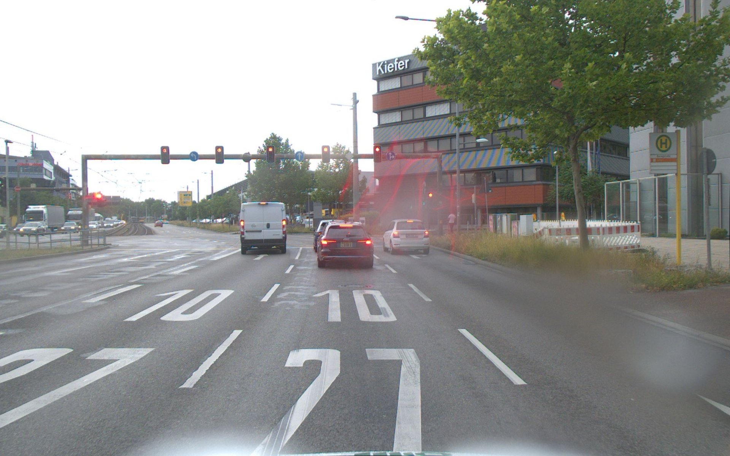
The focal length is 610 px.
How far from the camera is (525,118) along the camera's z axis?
18.9 meters

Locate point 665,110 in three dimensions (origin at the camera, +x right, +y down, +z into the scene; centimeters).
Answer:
(750, -277, 1561)

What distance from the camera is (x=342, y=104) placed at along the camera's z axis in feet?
174

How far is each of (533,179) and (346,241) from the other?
160 ft

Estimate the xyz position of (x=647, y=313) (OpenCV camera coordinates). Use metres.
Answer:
(4.56, 1.41, 10.13)

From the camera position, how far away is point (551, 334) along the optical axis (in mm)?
8324

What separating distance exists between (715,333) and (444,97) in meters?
11.2

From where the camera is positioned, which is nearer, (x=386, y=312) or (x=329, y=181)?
(x=386, y=312)

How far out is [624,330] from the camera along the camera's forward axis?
28.8 feet

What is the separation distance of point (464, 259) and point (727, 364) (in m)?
15.4

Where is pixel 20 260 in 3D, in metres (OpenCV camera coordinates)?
(-12.51, 1.25, 21.92)

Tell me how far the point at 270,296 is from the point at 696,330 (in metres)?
7.42

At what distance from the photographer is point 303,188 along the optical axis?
69306 mm

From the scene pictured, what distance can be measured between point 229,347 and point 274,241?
2011cm

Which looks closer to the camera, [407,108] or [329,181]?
[329,181]

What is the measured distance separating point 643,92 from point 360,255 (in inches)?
354

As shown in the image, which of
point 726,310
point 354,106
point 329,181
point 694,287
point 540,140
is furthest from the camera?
point 329,181

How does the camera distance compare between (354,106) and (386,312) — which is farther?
(354,106)

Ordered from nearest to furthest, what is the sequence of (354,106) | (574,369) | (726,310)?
(574,369)
(726,310)
(354,106)

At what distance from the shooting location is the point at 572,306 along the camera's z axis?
36.3 ft

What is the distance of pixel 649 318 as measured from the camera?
980 cm

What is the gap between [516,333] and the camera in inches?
332

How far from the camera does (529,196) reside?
210ft
